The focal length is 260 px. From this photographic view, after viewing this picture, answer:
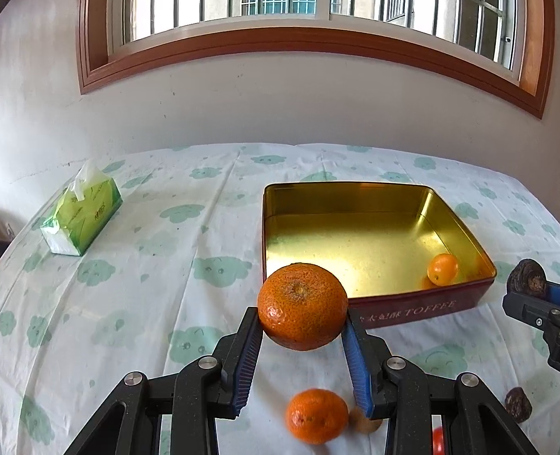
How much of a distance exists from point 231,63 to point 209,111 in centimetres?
14.6

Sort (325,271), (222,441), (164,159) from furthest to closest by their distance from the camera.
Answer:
(164,159) → (222,441) → (325,271)

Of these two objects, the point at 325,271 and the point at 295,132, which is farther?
the point at 295,132

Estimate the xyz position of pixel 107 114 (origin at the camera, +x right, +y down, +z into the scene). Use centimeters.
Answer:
(-56.7, -37.8, 63.2)

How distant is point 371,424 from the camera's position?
0.126 metres

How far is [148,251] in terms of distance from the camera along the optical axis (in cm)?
29.3

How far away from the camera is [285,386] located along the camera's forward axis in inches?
6.68

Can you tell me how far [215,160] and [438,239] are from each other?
0.424 meters

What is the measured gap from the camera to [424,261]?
0.884 feet

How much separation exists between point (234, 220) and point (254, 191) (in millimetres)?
76

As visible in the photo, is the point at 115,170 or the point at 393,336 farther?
the point at 115,170

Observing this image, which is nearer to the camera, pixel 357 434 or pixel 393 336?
pixel 357 434

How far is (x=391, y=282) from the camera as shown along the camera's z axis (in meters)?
0.248

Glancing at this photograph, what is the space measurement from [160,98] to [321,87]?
447 millimetres

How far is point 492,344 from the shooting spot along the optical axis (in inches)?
6.76

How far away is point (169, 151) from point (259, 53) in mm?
326

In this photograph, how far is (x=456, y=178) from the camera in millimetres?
456

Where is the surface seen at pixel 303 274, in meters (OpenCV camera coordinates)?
(0.010, 0.020, 0.109)

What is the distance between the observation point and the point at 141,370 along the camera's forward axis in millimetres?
174

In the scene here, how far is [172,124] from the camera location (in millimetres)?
657

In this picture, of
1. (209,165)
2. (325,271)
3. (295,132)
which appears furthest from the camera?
(295,132)

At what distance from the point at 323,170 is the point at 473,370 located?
38.7cm

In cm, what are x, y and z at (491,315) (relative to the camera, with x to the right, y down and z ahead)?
(23.6, 9.5, 19.8)
